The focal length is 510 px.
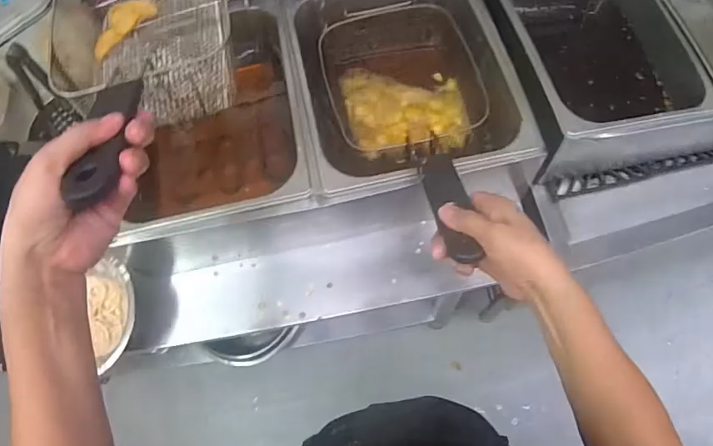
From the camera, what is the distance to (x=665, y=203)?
0.70 meters

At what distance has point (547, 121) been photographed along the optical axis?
579 mm

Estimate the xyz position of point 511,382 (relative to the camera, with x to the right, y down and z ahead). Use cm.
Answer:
(44.2, 44.5, 135.1)

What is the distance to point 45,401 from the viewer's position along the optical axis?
267 mm

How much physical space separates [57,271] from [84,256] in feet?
0.07

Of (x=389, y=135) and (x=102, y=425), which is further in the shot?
(x=389, y=135)

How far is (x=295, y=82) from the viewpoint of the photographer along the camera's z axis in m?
0.62

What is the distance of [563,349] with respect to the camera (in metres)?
0.40

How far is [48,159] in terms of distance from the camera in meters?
0.25

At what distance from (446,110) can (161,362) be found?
119.8 cm

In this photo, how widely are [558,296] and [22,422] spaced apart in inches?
16.36

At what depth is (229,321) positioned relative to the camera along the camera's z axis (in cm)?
69.5

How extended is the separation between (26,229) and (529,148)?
51.3 centimetres

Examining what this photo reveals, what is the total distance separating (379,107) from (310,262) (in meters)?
0.23

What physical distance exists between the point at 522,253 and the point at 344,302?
0.34m

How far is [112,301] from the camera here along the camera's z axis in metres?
0.69

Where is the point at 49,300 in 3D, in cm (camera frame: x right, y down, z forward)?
(-18.6, 4.6, 26.8)

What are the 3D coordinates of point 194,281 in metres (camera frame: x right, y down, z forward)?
(-0.233, 0.083, 0.709)

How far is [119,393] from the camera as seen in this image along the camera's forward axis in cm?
144.6
